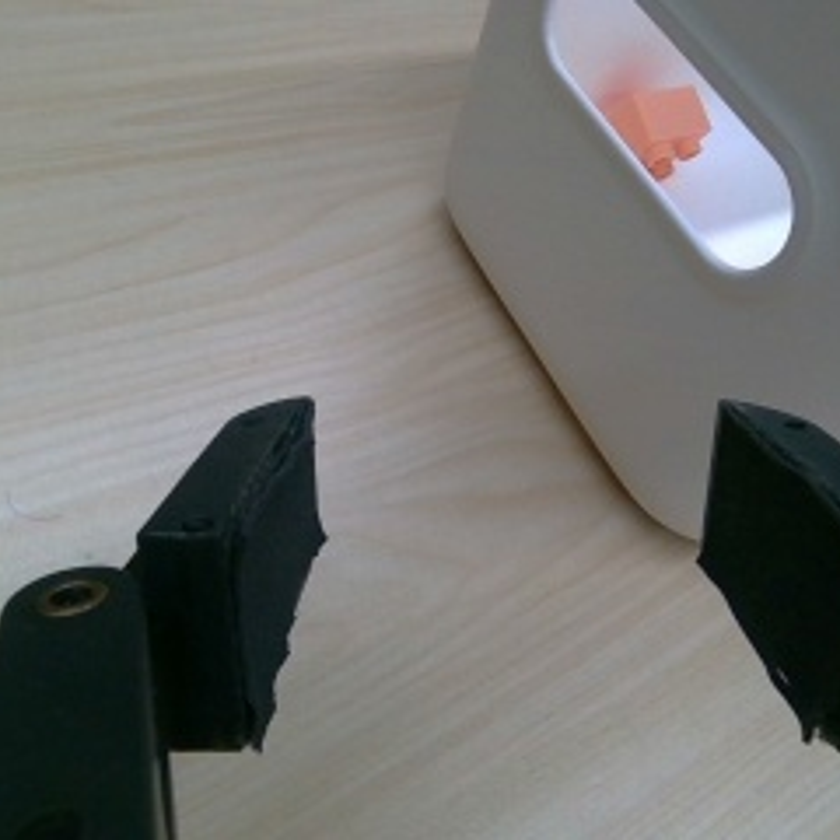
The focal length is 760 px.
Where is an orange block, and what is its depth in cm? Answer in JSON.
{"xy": [659, 117], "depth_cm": 28.2}
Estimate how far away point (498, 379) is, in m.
0.241
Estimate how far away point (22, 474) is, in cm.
18.8
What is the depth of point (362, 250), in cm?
25.4
